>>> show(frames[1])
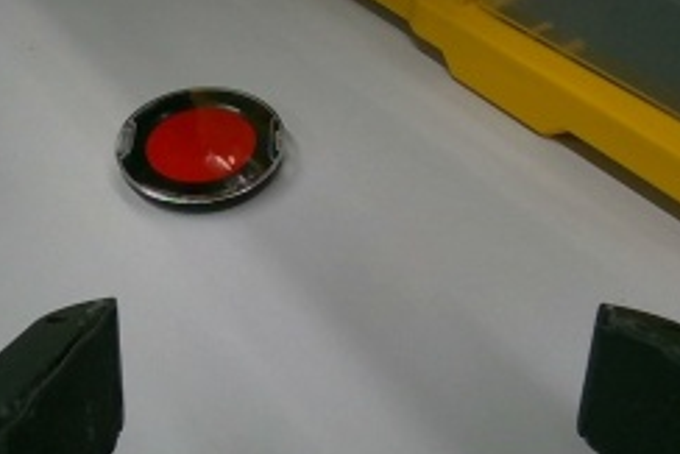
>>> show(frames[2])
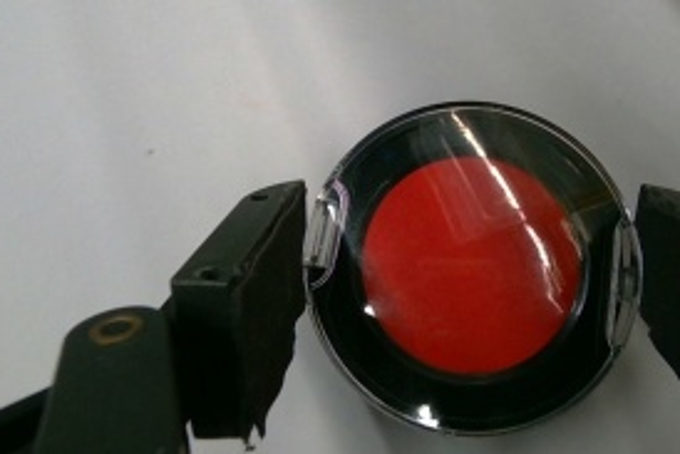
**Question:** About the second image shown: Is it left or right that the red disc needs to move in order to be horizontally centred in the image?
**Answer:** left

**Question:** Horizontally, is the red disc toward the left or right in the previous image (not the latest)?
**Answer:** left

